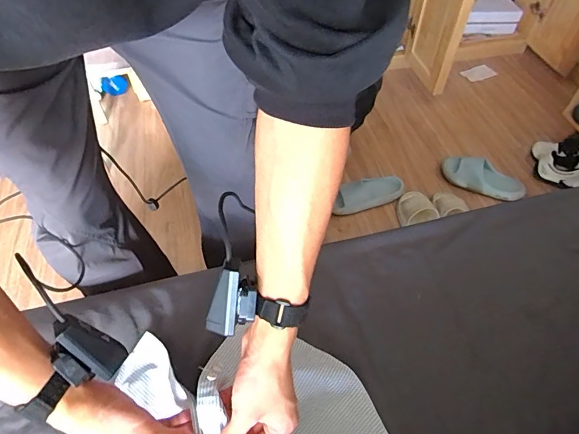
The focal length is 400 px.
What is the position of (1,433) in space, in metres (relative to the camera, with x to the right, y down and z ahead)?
(-0.370, 0.278, 0.509)

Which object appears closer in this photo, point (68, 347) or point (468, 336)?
point (68, 347)

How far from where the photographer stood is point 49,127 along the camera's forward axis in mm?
514

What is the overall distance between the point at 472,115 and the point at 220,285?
5.013 ft

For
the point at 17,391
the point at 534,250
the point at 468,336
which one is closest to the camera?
the point at 17,391

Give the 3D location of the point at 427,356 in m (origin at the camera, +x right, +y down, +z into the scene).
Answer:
(0.201, 0.204, 0.577)

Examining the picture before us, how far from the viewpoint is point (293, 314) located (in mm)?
375

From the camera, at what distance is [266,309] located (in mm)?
376

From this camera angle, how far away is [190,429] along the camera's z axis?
16.56 inches

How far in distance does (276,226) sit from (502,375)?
417 mm

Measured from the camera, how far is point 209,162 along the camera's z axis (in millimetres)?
652

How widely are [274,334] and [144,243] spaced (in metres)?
0.49

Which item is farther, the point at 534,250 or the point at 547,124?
the point at 547,124

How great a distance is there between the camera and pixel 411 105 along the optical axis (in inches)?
65.18

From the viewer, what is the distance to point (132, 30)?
1.003 feet

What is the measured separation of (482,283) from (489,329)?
0.08 metres

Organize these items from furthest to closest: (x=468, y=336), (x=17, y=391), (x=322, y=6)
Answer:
1. (x=468, y=336)
2. (x=17, y=391)
3. (x=322, y=6)

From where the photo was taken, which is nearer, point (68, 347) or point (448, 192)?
point (68, 347)

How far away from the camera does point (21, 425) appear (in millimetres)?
511

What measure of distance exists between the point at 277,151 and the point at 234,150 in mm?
282

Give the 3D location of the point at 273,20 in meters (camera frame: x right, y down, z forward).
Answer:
(-0.010, -0.126, 0.252)

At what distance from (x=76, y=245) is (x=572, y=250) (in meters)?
0.83

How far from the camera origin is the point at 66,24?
0.25 meters
